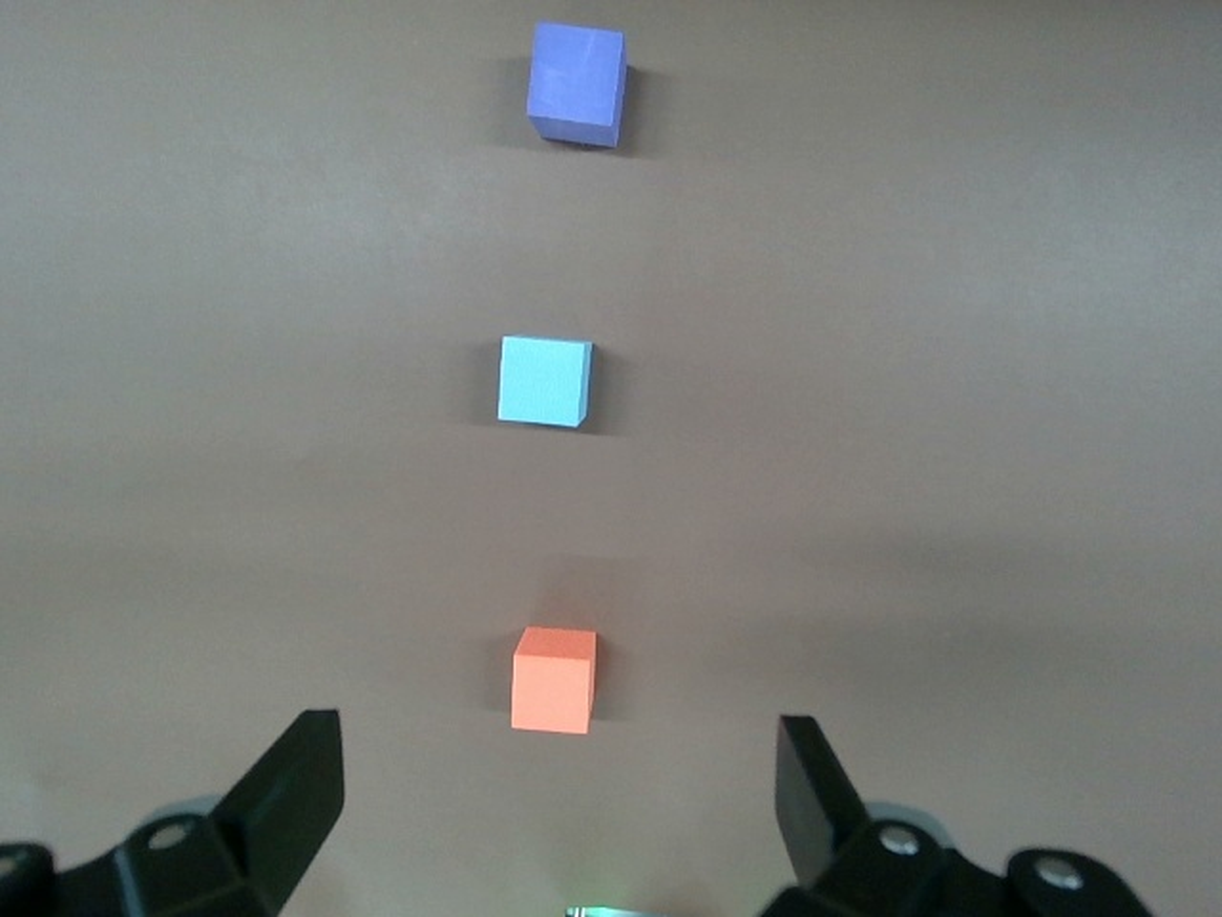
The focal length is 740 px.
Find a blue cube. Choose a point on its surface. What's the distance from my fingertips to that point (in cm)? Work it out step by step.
Where the fingertips would meet: at (567, 730), depth ≈ 16.4 cm
Blue cube: at (543, 381), depth ≈ 53.5 cm
Forward = object depth - fingertip depth = 53.5 - 16.4 = 37.1 cm
Right of the fingertips ≈ -4.2 cm
Down from the fingertips ≈ -11.8 cm
Distance = sqrt(forward^2 + right^2 + down^2) = sqrt(37.1^2 + (-4.2)^2 + (-11.8)^2) = 39.2 cm
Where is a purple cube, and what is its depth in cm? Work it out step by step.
Location: (575, 83)
Edge pixels: (529, 80), (624, 90)
Size in pixels = sqrt((624 - 529)^2 + (90 - 80)^2) = 96 px
Real size ≈ 6.5 cm
Distance = focal length * real size / size in pixels = 740 * 6.5 / 96 = 50.1 cm
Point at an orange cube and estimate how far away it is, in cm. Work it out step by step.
Location: (556, 682)
Edge pixels: (550, 732), (557, 627)
Size in pixels = sqrt((557 - 550)^2 + (732 - 627)^2) = 105 px
Real size ≈ 8.4 cm
Distance = focal length * real size / size in pixels = 740 * 8.4 / 105 = 59.2 cm
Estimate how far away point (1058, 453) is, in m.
0.585
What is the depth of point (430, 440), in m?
0.607
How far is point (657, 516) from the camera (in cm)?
61.0
